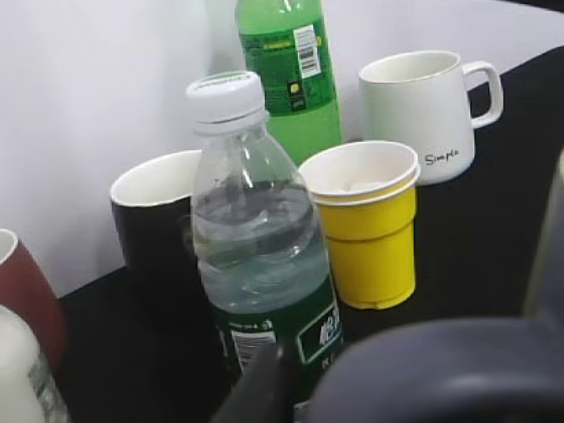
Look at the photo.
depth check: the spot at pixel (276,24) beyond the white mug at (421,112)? No.
